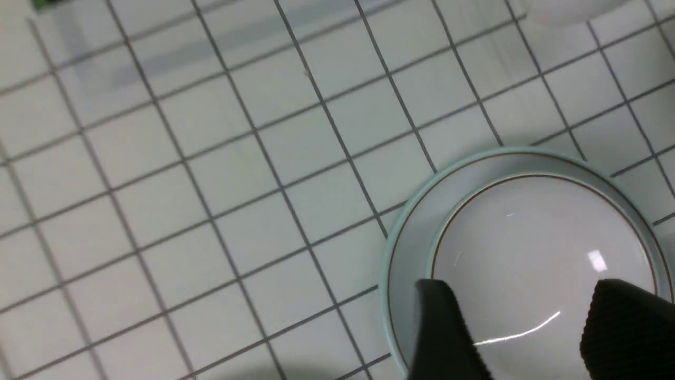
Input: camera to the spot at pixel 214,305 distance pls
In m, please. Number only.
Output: 0.275
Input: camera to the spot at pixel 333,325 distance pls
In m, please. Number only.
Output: 0.280
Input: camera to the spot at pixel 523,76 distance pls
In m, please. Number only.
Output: 0.302
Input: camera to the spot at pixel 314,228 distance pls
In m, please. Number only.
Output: 0.283
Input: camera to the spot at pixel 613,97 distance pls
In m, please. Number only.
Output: 0.308
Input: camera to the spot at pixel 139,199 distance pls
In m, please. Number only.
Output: 0.274
